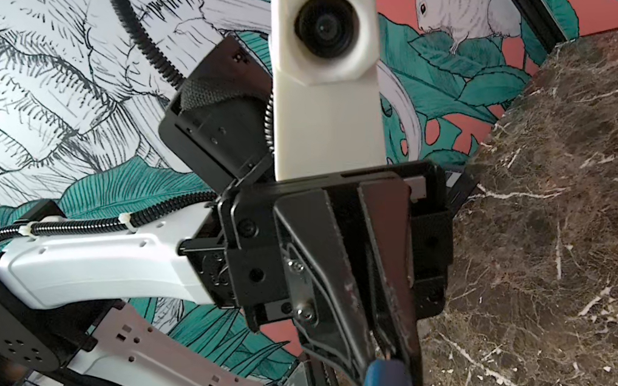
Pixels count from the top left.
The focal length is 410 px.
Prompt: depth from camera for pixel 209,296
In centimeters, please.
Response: 30.9 centimeters

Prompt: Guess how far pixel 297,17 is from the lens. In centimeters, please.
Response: 14.9 centimeters

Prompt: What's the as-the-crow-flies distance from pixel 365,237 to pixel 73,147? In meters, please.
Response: 0.680 meters

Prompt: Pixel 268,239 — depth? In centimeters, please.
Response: 17.8 centimeters

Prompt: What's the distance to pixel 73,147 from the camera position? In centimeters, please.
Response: 72.4 centimeters

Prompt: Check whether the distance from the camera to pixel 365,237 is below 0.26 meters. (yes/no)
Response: yes

